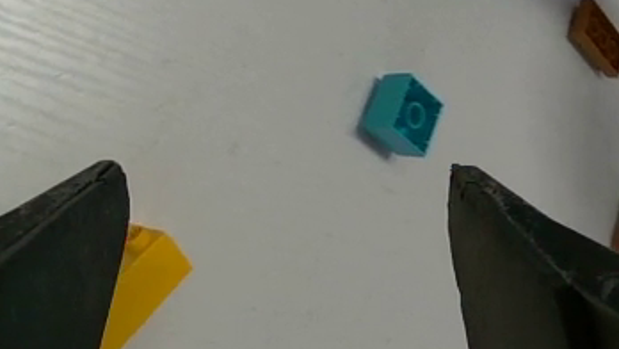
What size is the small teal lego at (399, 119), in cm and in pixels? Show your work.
Physical span ≈ 3.7 cm
Edge pixels: (389, 148), (414, 79)
Apparent span = sqrt((414 - 389)^2 + (148 - 79)^2) = 73 px
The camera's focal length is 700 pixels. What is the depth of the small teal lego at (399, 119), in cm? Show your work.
Depth = focal length * physical span / apparent span = 700 * 3.7 / 73 = 35.5 cm
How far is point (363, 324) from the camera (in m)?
0.36
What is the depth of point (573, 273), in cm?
8.7
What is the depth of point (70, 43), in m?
0.26
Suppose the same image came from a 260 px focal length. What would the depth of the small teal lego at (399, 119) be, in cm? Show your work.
Depth = focal length * physical span / apparent span = 260 * 3.7 / 73 = 13.2 cm
